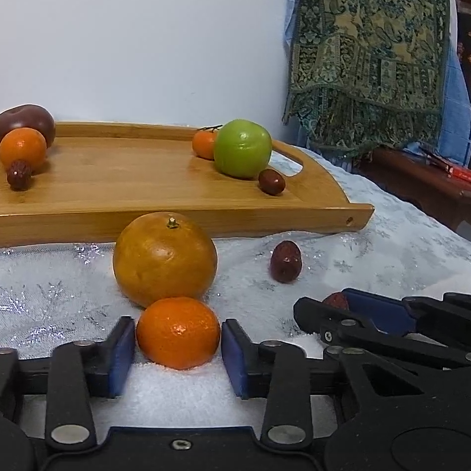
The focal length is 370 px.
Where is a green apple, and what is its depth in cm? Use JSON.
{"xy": [241, 148], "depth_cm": 34.2}
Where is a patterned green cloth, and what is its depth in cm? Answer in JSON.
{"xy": [366, 39], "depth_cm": 74.4}
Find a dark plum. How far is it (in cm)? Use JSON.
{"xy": [24, 120], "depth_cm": 31.3}
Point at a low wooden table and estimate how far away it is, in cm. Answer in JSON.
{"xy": [445, 193], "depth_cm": 58.4}
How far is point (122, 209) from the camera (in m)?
0.22
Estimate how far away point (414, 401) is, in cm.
6.2
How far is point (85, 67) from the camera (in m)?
0.69
